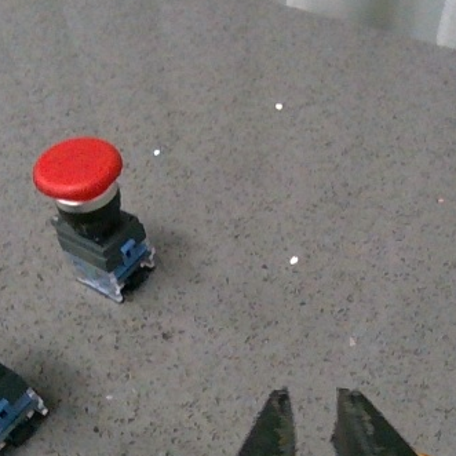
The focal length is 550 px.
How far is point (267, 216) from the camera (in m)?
0.315
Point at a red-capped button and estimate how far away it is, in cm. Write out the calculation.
Location: (77, 170)
Endpoints: (35, 168), (120, 168)
Size in pixels = 120 - 35 = 85 px
Physical size ~ 3.6 cm
Depth = focal length * physical size / size in pixels = 550 * 3.6 / 85 = 23.3 cm
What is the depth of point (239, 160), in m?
0.347
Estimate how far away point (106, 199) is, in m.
0.239
